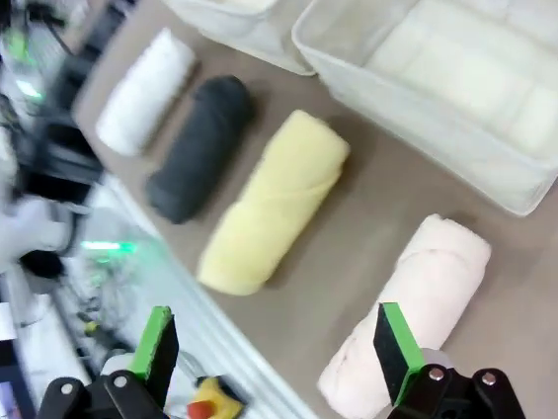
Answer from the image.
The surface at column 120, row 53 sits 29 in from the camera.
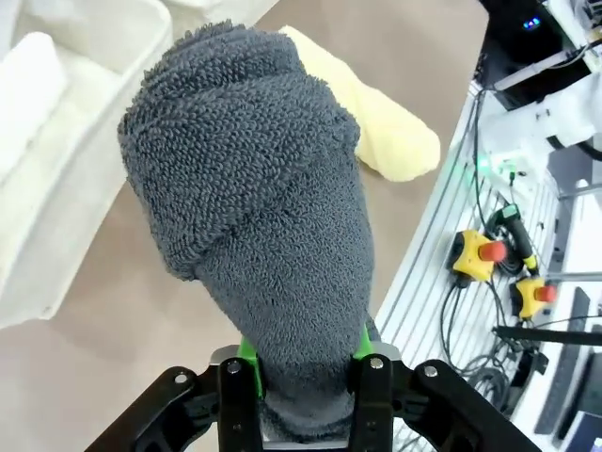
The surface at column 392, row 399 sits 4 in from the camera.
